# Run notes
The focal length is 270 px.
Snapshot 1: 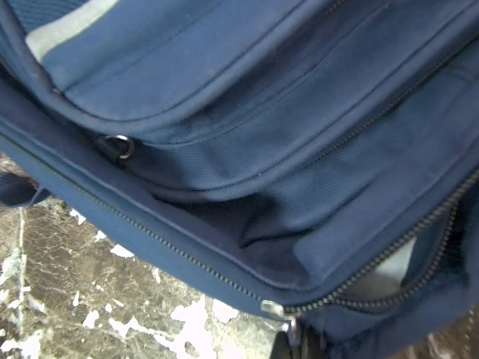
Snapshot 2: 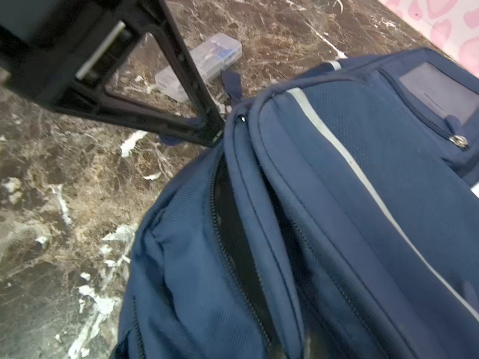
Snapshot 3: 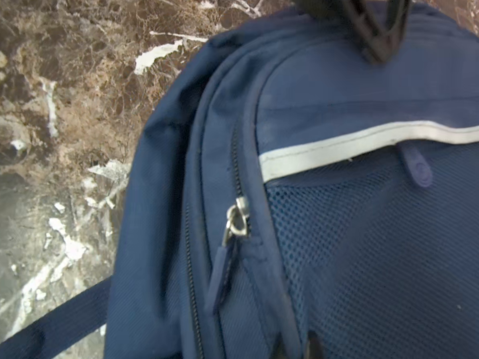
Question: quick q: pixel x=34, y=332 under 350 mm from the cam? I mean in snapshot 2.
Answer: yes

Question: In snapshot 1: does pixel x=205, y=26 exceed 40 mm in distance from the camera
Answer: yes

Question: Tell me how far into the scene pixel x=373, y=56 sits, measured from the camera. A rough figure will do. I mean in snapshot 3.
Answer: Looking through the camera, pixel x=373, y=56 is about 122 mm away.

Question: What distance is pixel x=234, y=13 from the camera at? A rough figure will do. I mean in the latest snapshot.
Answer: The z-distance from the camera to pixel x=234, y=13 is 275 mm.

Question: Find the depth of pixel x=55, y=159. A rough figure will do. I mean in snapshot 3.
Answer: In camera coordinates, pixel x=55, y=159 has a depth of 217 mm.

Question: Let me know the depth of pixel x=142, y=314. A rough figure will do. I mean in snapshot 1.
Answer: Pixel x=142, y=314 is at a depth of 170 mm.

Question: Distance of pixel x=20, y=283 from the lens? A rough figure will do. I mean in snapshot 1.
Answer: Pixel x=20, y=283 sits 216 mm from the camera.

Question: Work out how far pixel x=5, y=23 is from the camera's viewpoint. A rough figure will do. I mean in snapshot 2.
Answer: The range from the camera to pixel x=5, y=23 is 89 mm.

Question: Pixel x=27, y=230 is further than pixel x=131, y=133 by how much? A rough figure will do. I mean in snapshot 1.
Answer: The depth of pixel x=27, y=230 minus the depth of pixel x=131, y=133 comes out to 129 mm.

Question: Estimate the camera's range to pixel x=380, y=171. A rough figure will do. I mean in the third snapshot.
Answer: Measured from the camera, pixel x=380, y=171 is 113 mm away.

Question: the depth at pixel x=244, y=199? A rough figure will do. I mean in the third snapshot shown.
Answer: By my estimate, pixel x=244, y=199 is 107 mm from the camera.

